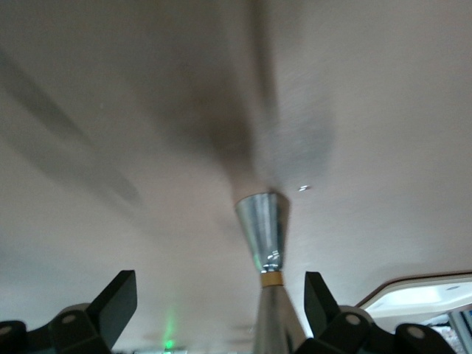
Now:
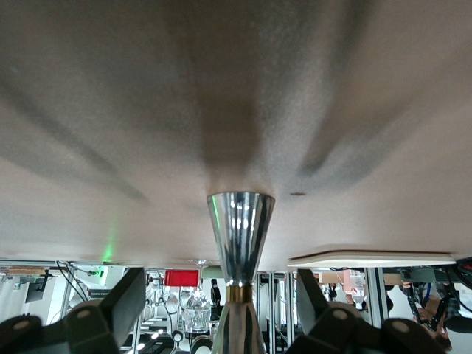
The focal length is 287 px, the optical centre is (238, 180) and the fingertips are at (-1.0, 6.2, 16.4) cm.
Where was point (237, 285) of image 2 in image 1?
[268, 271]
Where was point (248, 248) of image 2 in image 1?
[270, 237]
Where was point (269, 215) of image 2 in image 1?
[287, 215]
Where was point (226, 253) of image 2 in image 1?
[256, 248]
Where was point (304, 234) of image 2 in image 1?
[344, 253]
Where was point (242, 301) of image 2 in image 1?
[276, 284]
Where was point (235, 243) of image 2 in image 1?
[259, 235]
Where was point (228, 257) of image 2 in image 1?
[258, 249]
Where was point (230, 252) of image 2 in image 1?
[258, 245]
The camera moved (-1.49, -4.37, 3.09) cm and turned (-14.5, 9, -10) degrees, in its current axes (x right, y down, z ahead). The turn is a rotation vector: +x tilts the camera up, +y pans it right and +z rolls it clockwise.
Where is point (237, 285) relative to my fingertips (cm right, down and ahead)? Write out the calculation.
Match in image 1: (268, 271)
Lens distortion: small
Without the rotation = (268, 271) rotated by (14.5, -9, 10) degrees = (213, 195)
Disparity in y = 195 − 285 = -90 px
Pixels from centre = 195 − 180 = 15 px
Depth = (focal length × move down − pixels from centre × move ahead) ÷ disparity = (287 × (-4.37) − 15 × 3.09) ÷ (-90) = (-1254.19 − 46.35) ÷ (-90) = -1300.54 ÷ (-90) = 14.5 cm
Right of the camera = (x − centre x) × depth ÷ focal length = (237 − 238) × 14.5 ÷ 287 = -0.1 cm
Down from the camera = (y − centre y) × depth ÷ focal length = (285 − 180) × 14.5 ÷ 287 = 5.3 cm
From the fingertips = (right, down, depth) − fingertips = (-0.1, 5.3, 14.5) − (-1.0, 6.2, 16.4) = (0.9, -0.9, -1.9) cm
Would the fingertips close on that exact spot? maybe
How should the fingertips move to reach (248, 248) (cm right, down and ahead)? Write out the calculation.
Match in image 1: (270, 237)
Lens distortion: small
Without the rotation = (270, 237) rotated by (14.5, -9, 10) degrees = (221, 164)
Disparity in y = 164 − 248 = -84 px
Pixels from centre = 164 − 180 = -16 px
Depth = (focal length × move down − pixels from centre × move ahead) ÷ disparity = (287 × (-4.37) − (-16) × 3.09) ÷ (-84) = (-1254.19 − (-49.44)) ÷ (-84) = -1204.75 ÷ (-84) = 14.3 cm
Right of the camera = (x − centre x) × depth ÷ focal length = (248 − 238) × 14.3 ÷ 287 = 0.5 cm
Down from the camera = (y − centre y) × depth ÷ focal length = (248 − 180) × 14.3 ÷ 287 = 3.4 cm
From the fingertips = (right, down, depth) − fingertips = (0.5, 3.4, 14.3) − (-1.0, 6.2, 16.4) = (1.5, -2.8, -2.1) cm
Would the fingertips close on that exact spot? no
